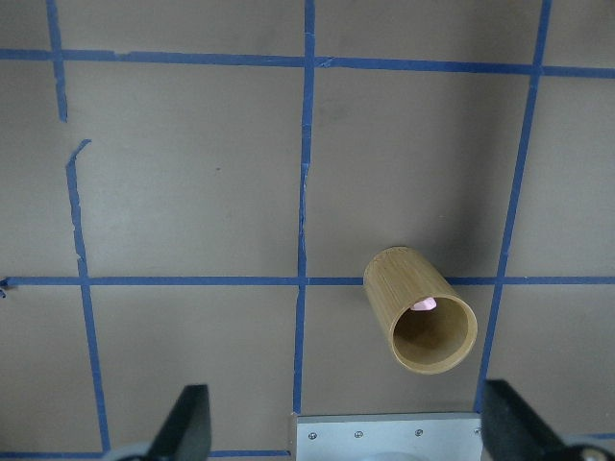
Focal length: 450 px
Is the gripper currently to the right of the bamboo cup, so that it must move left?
No.
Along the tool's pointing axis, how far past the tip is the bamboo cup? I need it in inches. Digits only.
11.2
